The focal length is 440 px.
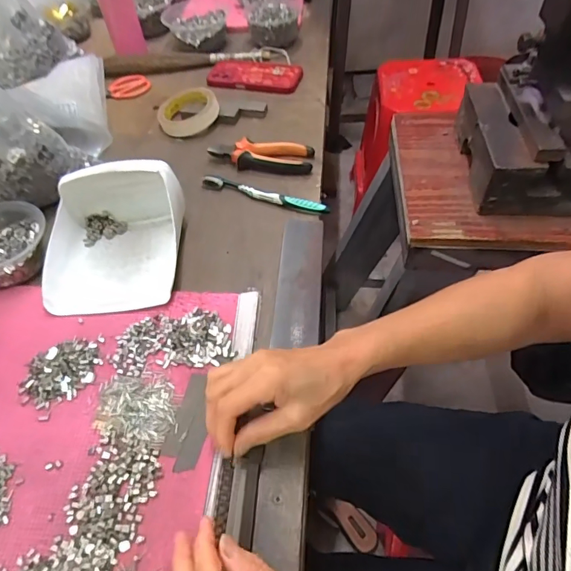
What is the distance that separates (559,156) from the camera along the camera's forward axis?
54.2 cm

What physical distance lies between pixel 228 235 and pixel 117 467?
0.296 metres

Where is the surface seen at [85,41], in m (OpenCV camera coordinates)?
(-0.455, -0.555, 0.967)

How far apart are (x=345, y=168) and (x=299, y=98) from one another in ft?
3.326

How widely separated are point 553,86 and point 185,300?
0.504 m

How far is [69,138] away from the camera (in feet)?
2.299

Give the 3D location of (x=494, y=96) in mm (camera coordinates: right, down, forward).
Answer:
(307, -280, 653)

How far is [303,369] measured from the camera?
1.161 feet

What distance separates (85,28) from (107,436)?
914 mm

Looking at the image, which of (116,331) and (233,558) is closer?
(233,558)

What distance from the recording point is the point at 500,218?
60.0cm

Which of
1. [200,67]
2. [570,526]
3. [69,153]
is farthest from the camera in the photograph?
[200,67]

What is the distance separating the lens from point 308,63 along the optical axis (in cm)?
81.8

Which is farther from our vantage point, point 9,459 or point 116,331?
point 116,331

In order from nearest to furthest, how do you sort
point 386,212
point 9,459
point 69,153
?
point 9,459 → point 69,153 → point 386,212

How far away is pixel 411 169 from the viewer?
0.672m

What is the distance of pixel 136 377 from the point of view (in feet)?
1.422

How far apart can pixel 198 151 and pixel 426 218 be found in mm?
348

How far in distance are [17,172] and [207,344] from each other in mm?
329

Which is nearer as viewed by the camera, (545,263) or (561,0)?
(545,263)

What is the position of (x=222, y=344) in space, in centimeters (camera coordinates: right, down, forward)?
(-6.5, 5.9, 45.0)

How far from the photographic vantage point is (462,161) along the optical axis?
0.677 metres

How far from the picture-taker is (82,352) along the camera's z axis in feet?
1.463
